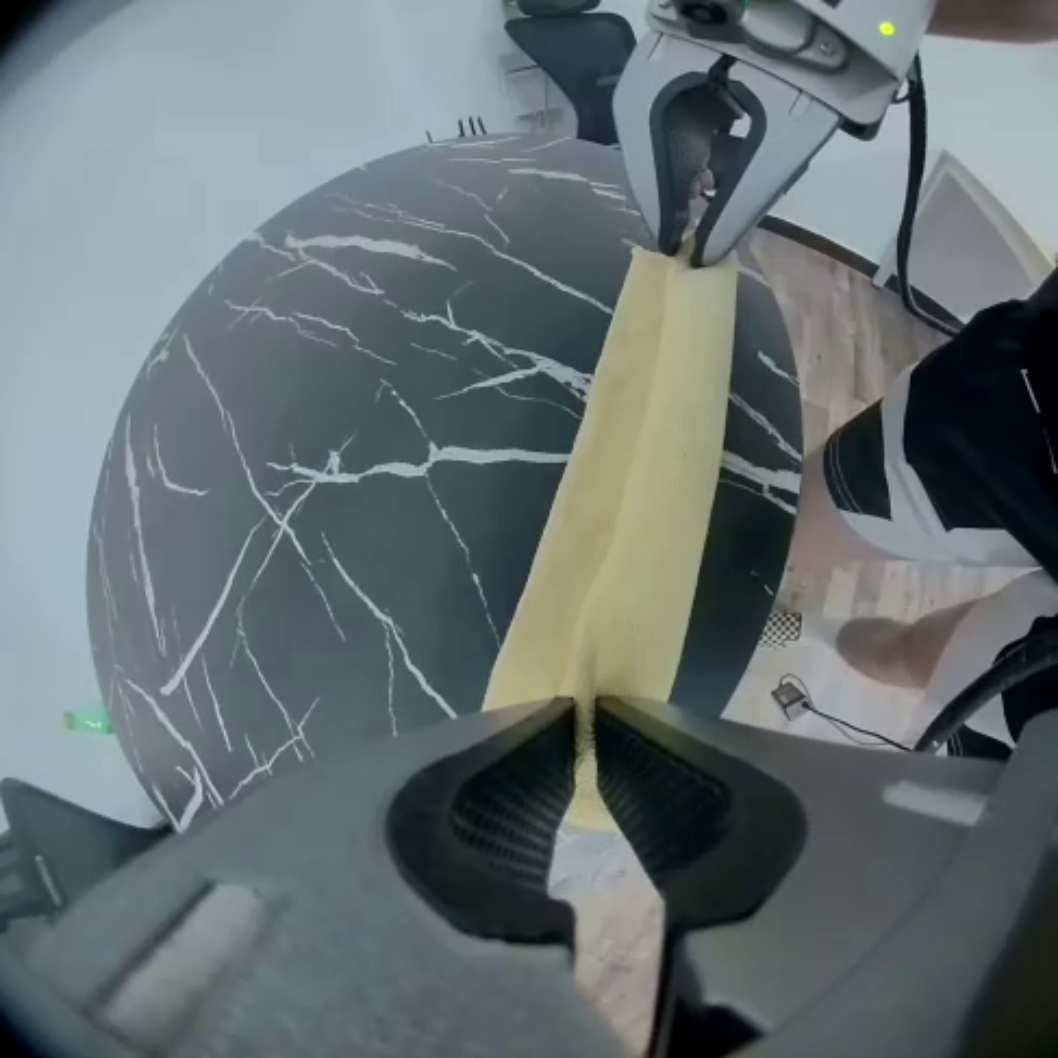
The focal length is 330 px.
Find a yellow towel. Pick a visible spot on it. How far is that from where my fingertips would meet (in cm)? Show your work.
Where the fingertips would meet: pixel (599, 691), depth ≈ 11.0 cm
Yellow towel: pixel (611, 581), depth ≈ 12.7 cm
Ahead = object depth − fingertip depth = 12.7 − 11.0 = 1.7 cm
Right of the fingertips ≈ 0.5 cm
Down from the fingertips ≈ -3.7 cm
Straight-line distance = √(ahead² + right² + down²) = √(1.7² + 0.5² + (-3.7)²) = 4.1 cm
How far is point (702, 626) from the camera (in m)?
0.12
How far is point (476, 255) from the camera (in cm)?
16.9
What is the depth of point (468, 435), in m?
0.14
